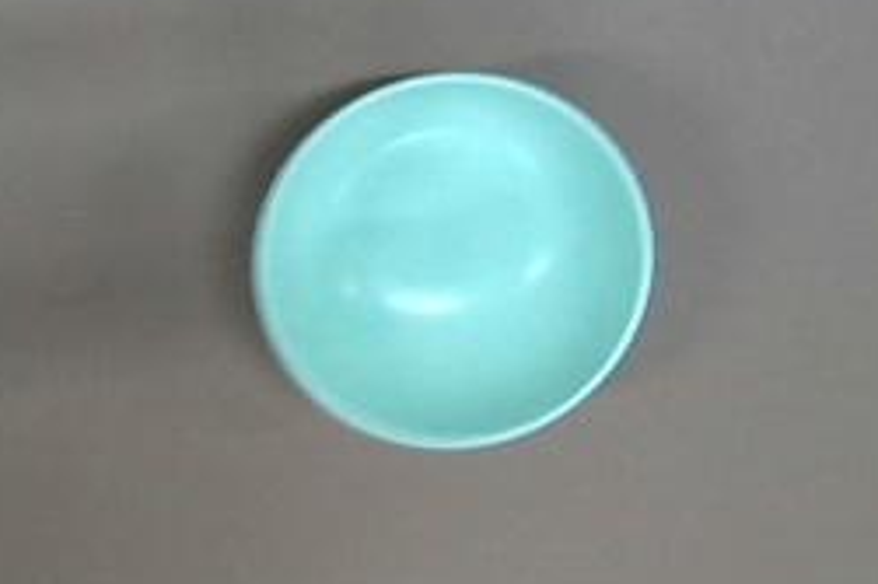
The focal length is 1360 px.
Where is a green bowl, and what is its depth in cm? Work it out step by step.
Location: (452, 243)
Edge pixels: (253, 260), (652, 260)
Span in pixels = 652 - 253 = 399 px
Real span ≈ 14.2 cm
Distance = focal length * real span / span in pixels = 1360 * 14.2 / 399 = 48.4 cm
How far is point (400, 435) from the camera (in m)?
0.487
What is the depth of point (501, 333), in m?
0.510
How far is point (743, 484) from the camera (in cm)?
53.9
